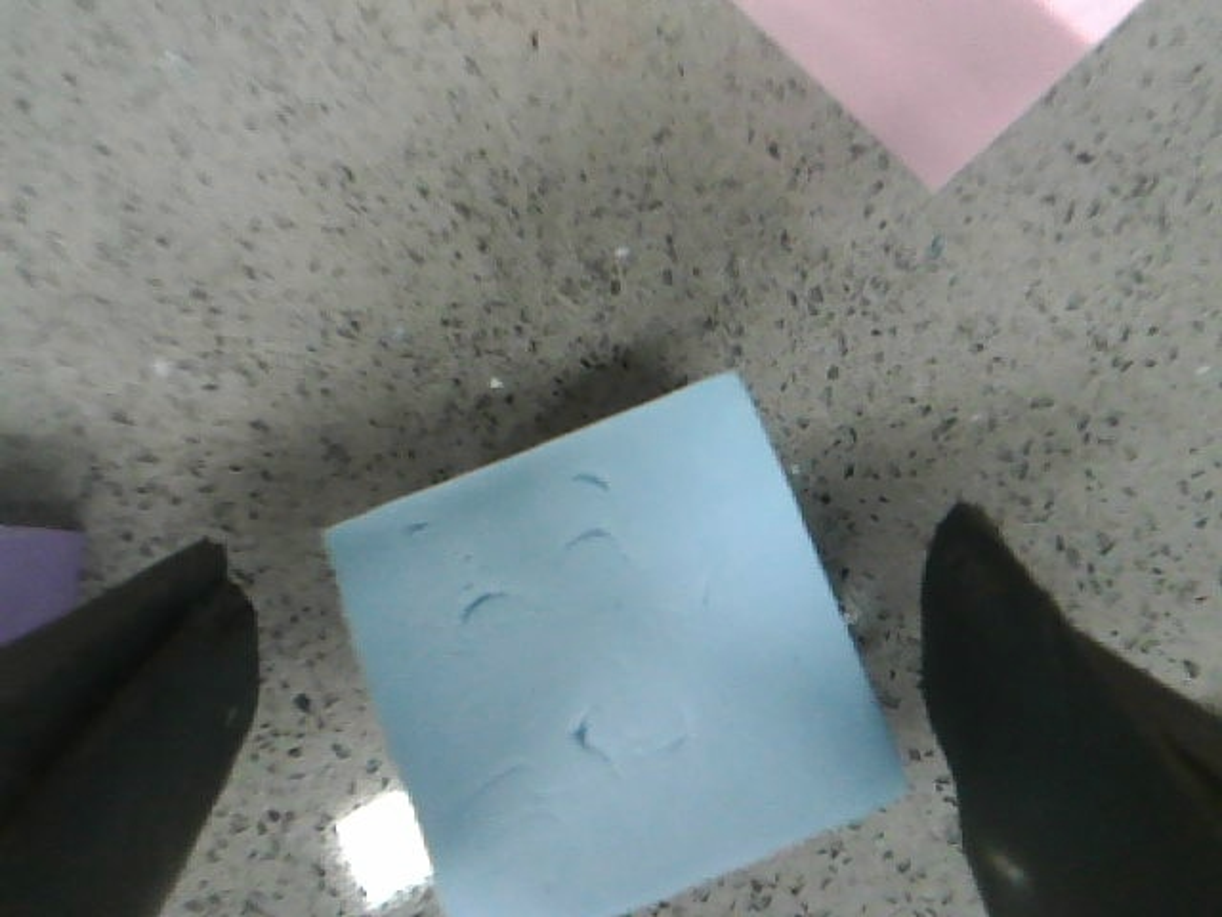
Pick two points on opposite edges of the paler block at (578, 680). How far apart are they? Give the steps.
Real span ≈ 5.9 cm
Opposite edges: (390, 754), (830, 583)
Span in pixels = √((830 - 390)² + (754 - 583)²) = 472 px
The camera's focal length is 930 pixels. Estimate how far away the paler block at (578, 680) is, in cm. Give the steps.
Distance from the camera = focal length · real span / span in pixels = 930 · 5.9 / 472 = 11.6 cm
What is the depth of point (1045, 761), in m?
0.08
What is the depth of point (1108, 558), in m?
0.18
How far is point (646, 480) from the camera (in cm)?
12.1
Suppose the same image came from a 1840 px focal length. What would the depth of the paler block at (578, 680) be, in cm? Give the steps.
Distance from the camera = focal length · real span / span in pixels = 1840 · 5.9 / 472 = 23.0 cm
